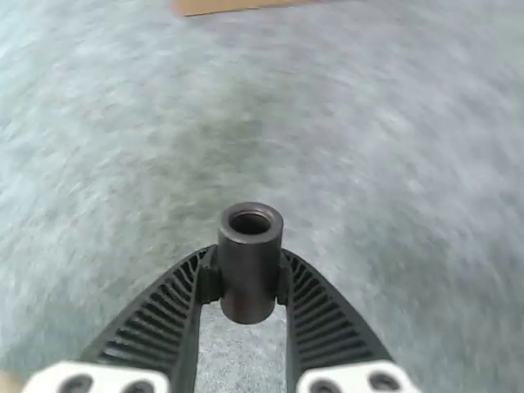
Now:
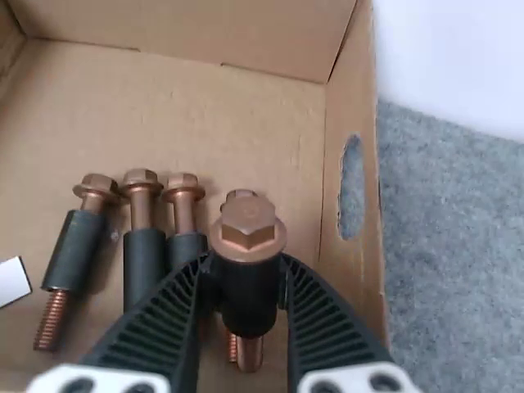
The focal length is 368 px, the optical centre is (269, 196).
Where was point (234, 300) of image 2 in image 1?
on the gripper
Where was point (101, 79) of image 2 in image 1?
out of view
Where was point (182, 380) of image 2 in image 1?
on the gripper
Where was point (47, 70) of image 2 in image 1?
out of view
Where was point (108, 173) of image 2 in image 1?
out of view
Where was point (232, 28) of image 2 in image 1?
out of view
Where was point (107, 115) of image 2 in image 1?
out of view
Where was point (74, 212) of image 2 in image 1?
out of view
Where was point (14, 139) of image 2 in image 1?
out of view
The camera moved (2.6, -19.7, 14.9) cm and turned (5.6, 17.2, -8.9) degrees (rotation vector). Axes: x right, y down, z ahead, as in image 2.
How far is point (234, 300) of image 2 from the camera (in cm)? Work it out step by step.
Same point in image 1: it moves with the camera, so can't triangulate
Estimated depth ≈ 11.5 cm
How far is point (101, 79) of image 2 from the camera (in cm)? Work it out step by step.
Same point in image 1: out of view, so can't triangulate
Estimated depth ≈ 21.4 cm
